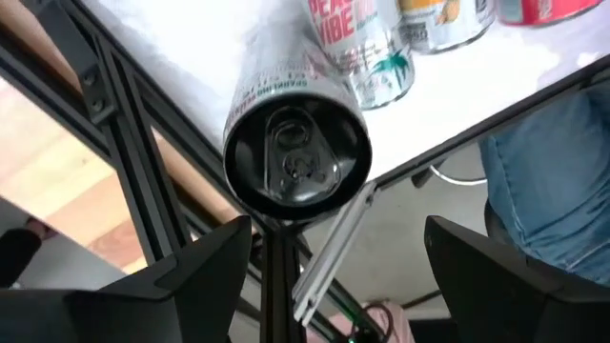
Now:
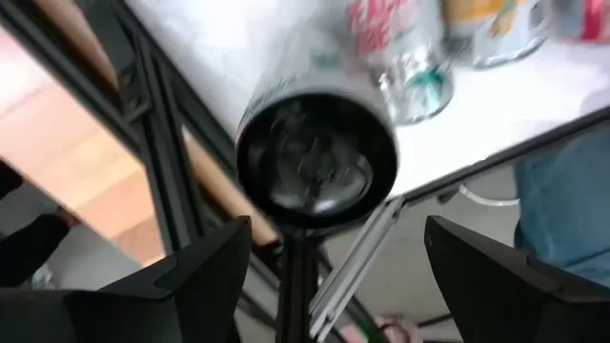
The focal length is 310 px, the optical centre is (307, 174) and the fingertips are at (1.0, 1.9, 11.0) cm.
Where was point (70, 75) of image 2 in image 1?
[28, 81]
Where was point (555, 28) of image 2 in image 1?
[498, 12]
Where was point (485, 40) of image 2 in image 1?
[437, 26]
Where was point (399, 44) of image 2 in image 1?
[362, 32]
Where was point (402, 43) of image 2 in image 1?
[364, 31]
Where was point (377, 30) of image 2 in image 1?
[341, 19]
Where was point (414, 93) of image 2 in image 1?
[379, 78]
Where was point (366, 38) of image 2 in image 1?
[331, 27]
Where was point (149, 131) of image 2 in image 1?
[117, 133]
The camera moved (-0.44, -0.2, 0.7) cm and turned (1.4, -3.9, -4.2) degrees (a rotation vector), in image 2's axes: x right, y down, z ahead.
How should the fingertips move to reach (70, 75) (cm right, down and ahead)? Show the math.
In image 1: (28, 81)
Lens distortion: small
With the camera's turn undone = (28, 81) rotated by (-1.4, 3.9, 4.2) degrees = (73, 76)
Parallax in x = 73 - 70 = 3 px, too small to triangulate
Depth by eye ≈ 23.0 cm
Right of the camera ≈ -17.9 cm
Down from the camera ≈ -7.5 cm
From the fingertips = (right, down, depth) - fingertips = (-17.9, -7.5, 23.0) - (1.0, 1.9, 11.0) = (-18.9, -9.4, 12.0) cm
Between the fingers? no
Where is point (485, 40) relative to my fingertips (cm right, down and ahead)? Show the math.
In image 1: (437, 26)
Lens distortion: small, but the parallax is too slight for a reliable depth
Depth by eye ≈ 18.3 cm
Right of the camera ≈ 10.7 cm
Down from the camera ≈ -8.0 cm
From the fingertips = (right, down, depth) - fingertips = (10.7, -8.0, 18.3) - (1.0, 1.9, 11.0) = (9.7, -9.9, 7.3) cm
Between the fingers? no
